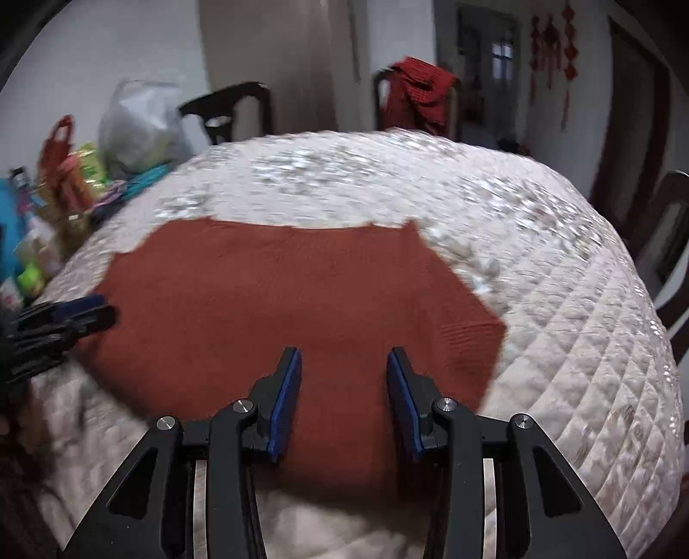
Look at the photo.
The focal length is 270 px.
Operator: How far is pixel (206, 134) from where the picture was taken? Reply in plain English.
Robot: 0.706 m from the camera.
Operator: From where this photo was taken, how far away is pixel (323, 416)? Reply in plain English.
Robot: It's 0.111 m away.
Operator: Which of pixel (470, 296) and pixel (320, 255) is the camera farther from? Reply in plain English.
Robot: The farther one is pixel (320, 255).
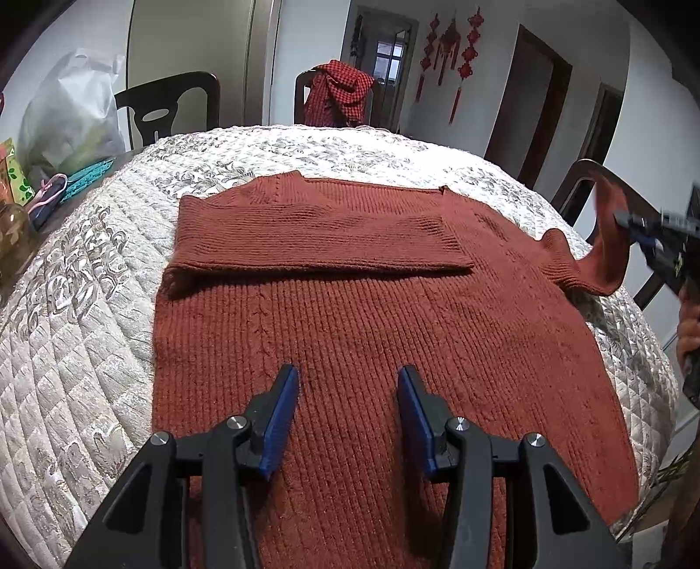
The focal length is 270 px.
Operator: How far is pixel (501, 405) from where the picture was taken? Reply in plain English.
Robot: 0.120 m from the camera.
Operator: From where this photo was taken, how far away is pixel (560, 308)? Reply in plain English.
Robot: It's 0.184 m away.
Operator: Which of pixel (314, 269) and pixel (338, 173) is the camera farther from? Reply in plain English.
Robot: The farther one is pixel (338, 173).
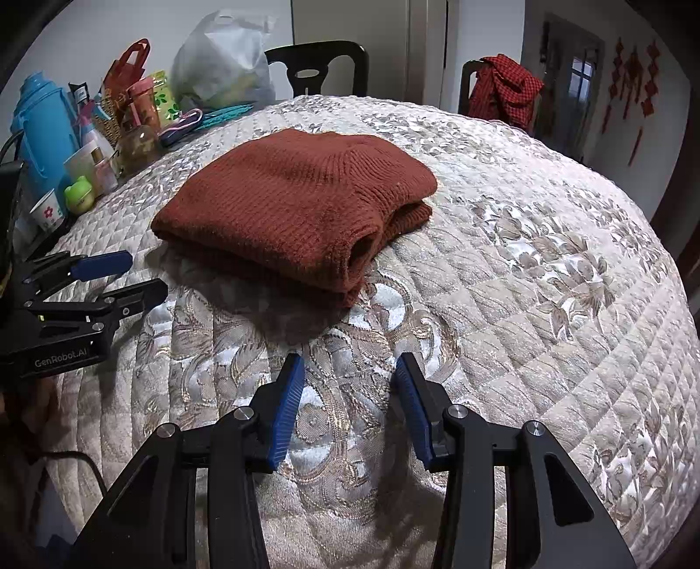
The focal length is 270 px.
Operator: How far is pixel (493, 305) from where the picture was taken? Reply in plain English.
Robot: 0.147 m from the camera.
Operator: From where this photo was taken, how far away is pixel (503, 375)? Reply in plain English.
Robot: It's 0.120 m away.
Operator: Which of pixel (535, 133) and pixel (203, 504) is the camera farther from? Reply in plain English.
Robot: The farther one is pixel (535, 133).
